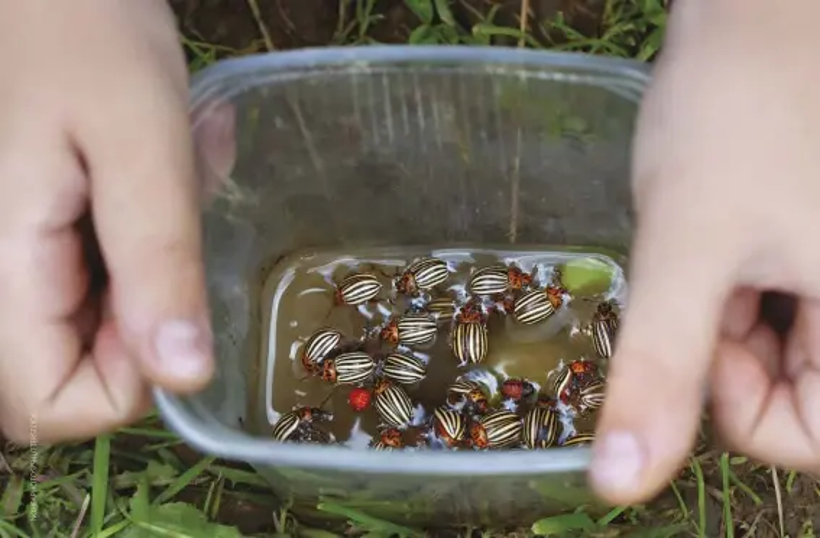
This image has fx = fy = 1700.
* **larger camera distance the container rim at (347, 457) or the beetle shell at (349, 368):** beetle shell
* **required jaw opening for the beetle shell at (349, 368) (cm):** 0.7
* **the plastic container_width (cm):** 10.1
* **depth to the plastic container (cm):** 37.1
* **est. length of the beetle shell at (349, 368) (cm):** 1.2
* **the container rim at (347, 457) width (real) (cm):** 9.1
